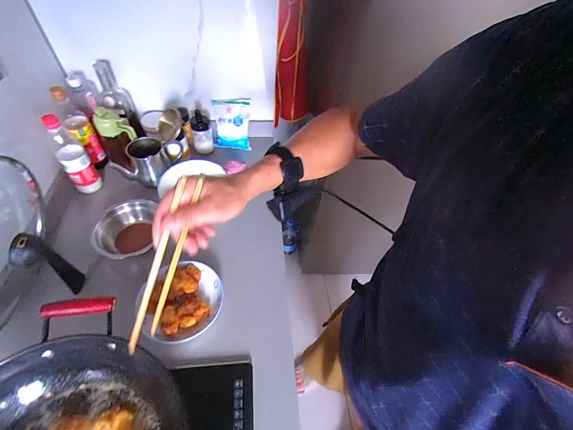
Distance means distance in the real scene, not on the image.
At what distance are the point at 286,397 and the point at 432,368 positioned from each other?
3.742ft

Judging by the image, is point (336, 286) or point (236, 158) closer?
point (236, 158)

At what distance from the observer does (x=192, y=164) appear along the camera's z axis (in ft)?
2.739

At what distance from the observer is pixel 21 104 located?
704 millimetres

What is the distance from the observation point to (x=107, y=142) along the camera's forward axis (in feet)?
2.843

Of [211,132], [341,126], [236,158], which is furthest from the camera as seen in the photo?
[236,158]

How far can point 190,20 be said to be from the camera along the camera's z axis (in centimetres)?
84.0

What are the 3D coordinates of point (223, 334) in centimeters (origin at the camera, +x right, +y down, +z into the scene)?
(-27.0, 50.8, 121.9)

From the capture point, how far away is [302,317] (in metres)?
1.363

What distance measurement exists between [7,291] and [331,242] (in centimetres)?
109.0

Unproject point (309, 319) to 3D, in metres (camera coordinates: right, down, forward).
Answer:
(0.110, 0.499, 1.371)

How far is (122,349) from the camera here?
53.5 cm

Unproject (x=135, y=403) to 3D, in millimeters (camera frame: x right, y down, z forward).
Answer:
(-236, 293, 447)

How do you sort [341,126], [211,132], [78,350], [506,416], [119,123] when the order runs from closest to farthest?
[506,416]
[341,126]
[78,350]
[119,123]
[211,132]

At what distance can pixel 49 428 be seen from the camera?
424 mm

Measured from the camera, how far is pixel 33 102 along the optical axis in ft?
2.398

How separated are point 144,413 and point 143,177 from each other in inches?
23.66

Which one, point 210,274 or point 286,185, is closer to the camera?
point 286,185

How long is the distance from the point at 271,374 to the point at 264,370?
33mm

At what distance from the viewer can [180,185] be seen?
0.343m

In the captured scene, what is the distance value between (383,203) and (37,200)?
0.897 m

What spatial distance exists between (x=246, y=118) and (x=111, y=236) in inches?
21.54

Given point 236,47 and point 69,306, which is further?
point 236,47
